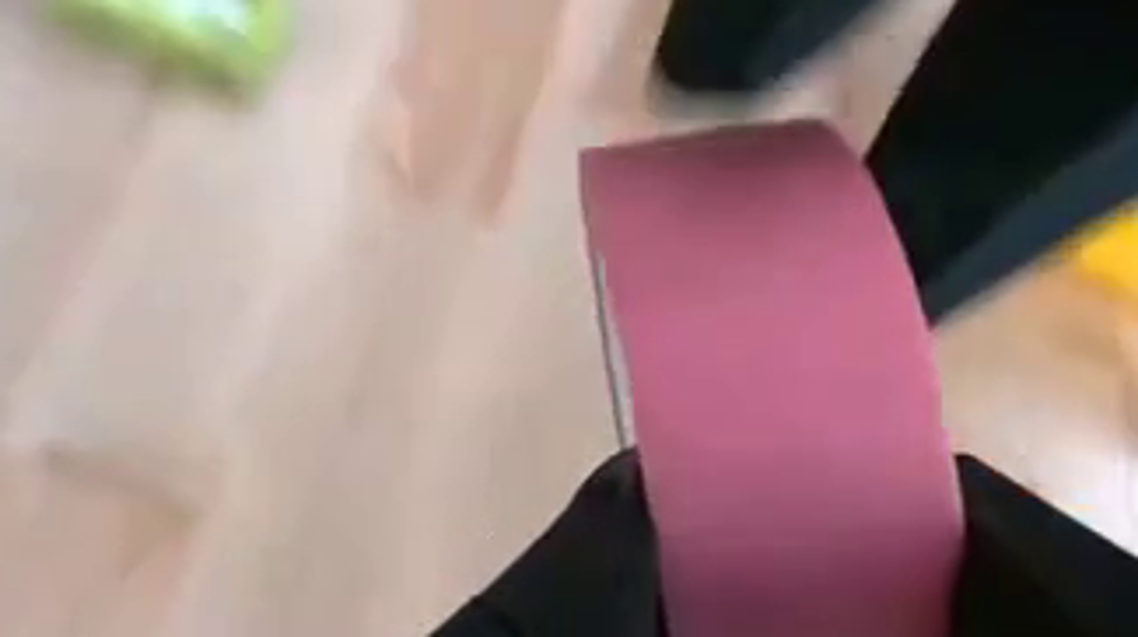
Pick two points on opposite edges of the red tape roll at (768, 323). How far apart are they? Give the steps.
Actual size: about 2.4 cm
Edge pixels: (642, 459), (939, 407)
Size in pixels = sqrt((939 - 642)^2 + (459 - 407)^2) = 302 px
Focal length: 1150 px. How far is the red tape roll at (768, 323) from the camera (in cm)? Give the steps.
Depth = focal length * actual size / size in pixels = 1150 * 2.4 / 302 = 9.1 cm
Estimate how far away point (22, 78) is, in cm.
26.4
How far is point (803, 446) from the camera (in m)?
0.091
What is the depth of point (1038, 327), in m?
0.371
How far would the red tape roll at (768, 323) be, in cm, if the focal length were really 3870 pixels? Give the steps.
Depth = focal length * actual size / size in pixels = 3870 * 2.4 / 302 = 30.8 cm
